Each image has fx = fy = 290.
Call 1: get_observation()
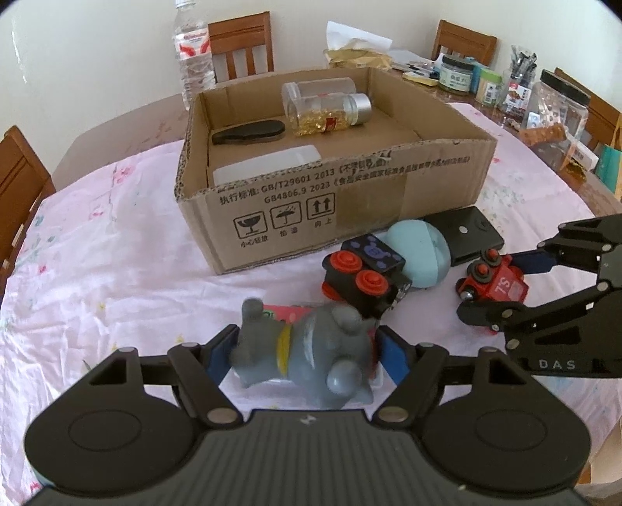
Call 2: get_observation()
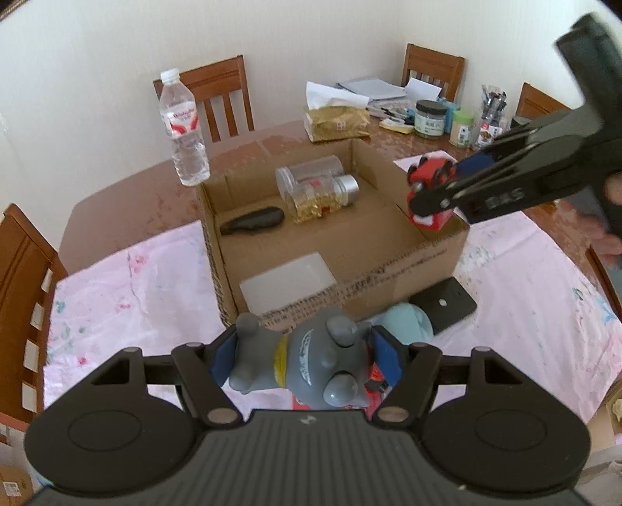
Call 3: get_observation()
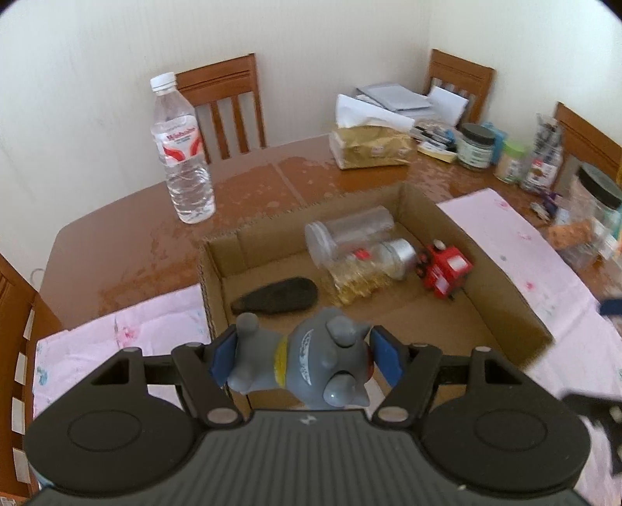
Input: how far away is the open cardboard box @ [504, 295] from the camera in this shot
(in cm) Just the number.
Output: 21.7
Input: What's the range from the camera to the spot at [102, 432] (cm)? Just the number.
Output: 4.4
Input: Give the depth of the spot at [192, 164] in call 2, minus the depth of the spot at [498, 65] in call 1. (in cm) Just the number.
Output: -38.5
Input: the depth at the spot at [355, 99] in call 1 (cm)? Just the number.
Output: 29.3
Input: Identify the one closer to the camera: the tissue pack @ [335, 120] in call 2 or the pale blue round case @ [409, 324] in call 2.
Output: pale blue round case
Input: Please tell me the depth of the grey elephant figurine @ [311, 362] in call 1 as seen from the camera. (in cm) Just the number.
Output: 11.6
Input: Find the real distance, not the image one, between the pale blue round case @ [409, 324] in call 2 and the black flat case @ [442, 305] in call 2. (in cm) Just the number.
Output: 5.5
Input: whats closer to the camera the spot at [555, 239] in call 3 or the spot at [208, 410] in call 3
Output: spot at [208, 410] in call 3
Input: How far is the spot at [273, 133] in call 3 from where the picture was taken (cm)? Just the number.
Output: 117.0
